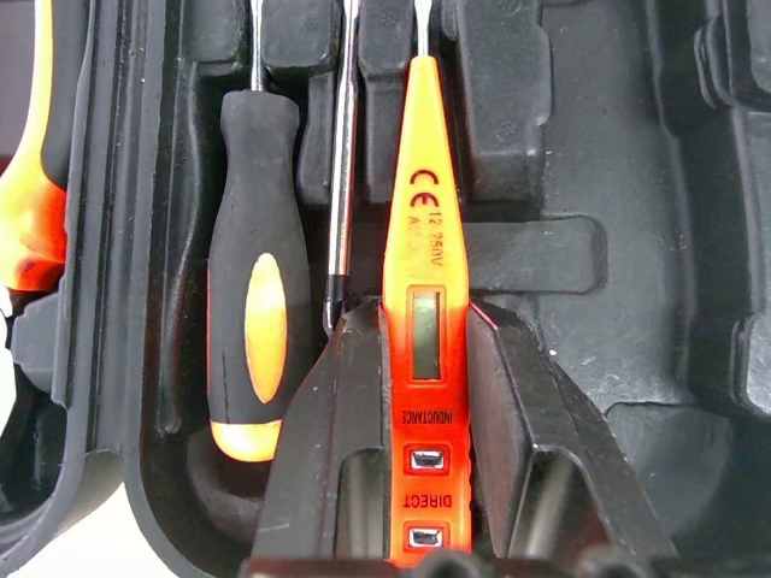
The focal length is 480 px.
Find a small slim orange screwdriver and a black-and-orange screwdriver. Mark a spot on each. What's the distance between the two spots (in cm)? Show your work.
Small slim orange screwdriver: pixel (418, 230), depth ~ 9.3 cm
Black-and-orange screwdriver: pixel (249, 325), depth ~ 10.0 cm
Gap across the image ~ 4.0 cm
Depth gap = 10.0 - 9.3 = 0.7 cm
Total distance = sqrt(gap across the image**2 + depth gap**2) = sqrt(4.0**2 + 0.7**2) = 4.1 cm
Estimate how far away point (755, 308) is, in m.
0.091
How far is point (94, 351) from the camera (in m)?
0.099
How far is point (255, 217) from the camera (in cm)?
10.3
